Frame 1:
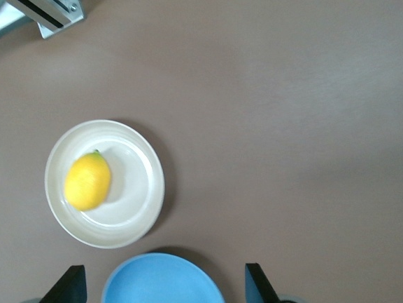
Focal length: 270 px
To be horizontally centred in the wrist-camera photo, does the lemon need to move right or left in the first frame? Right
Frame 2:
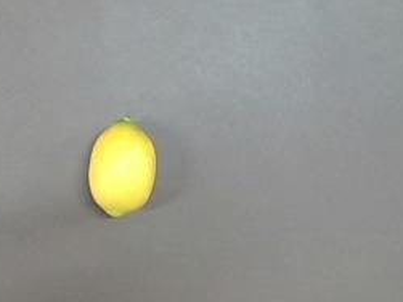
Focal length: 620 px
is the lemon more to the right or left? Left
